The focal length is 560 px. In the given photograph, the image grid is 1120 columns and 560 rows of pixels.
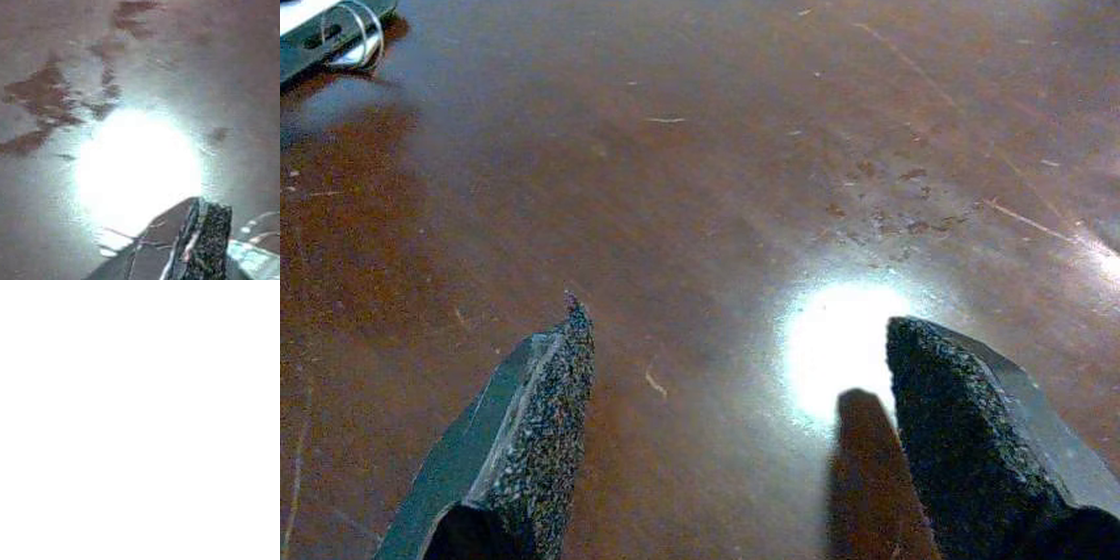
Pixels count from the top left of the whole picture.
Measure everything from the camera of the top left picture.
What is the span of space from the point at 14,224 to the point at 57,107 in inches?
1.56

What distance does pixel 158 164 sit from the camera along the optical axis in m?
0.163

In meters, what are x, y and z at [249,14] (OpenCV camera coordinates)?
(0.037, -0.042, 0.184)

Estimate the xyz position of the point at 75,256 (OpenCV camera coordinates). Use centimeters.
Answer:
(-1.7, 3.1, 15.4)

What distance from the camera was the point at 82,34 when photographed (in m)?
0.194

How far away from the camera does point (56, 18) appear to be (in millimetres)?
199

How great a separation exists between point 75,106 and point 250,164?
0.193 feet

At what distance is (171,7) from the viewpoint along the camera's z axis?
192mm

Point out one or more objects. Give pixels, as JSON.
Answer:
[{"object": "small metal ring", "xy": [260, 238]}]

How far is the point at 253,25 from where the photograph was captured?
182 mm

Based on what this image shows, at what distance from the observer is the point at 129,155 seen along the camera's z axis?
6.57 inches

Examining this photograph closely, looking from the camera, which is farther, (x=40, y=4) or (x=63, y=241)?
(x=40, y=4)

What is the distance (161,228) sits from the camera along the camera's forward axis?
3.70 inches

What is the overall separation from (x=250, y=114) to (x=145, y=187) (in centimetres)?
3.8

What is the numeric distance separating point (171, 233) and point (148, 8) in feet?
0.389

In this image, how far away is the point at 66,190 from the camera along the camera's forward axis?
165mm

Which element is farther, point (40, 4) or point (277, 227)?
point (40, 4)
